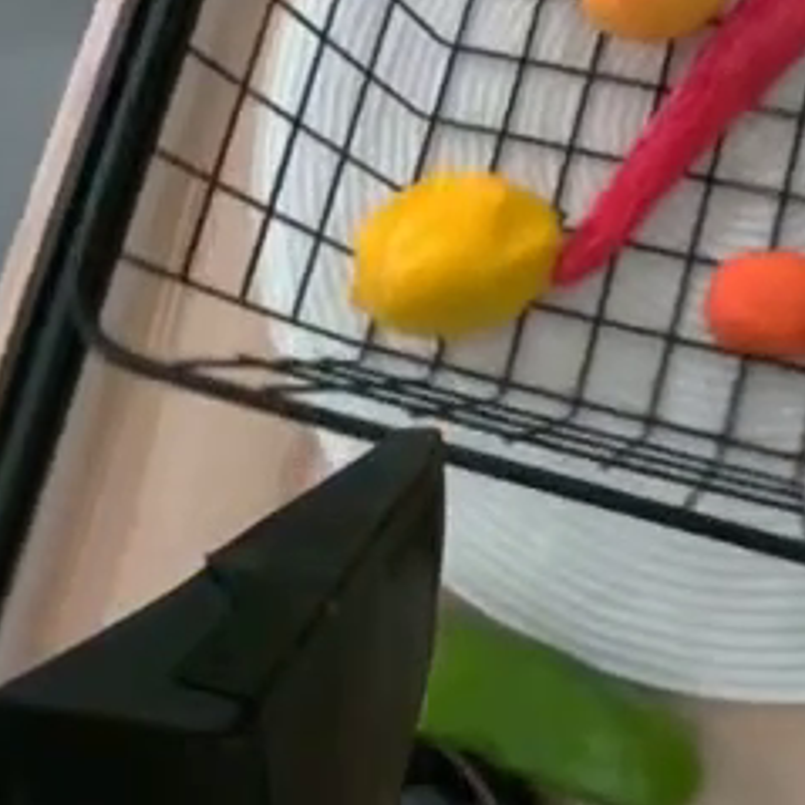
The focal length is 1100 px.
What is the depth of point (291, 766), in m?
0.06
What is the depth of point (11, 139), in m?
1.38
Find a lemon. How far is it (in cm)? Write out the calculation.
Position in the image: (456, 250)
Edge pixels: (351, 248), (553, 261)
Size in pixels = sqrt((553 - 351)^2 + (261 - 248)^2) = 202 px
Real size ≈ 6.4 cm
Depth = focal length * real size / size in pixels = 1100 * 6.4 / 202 = 34.9 cm
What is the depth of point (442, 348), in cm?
37.3
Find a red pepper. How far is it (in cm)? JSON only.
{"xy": [705, 92], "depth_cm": 34.4}
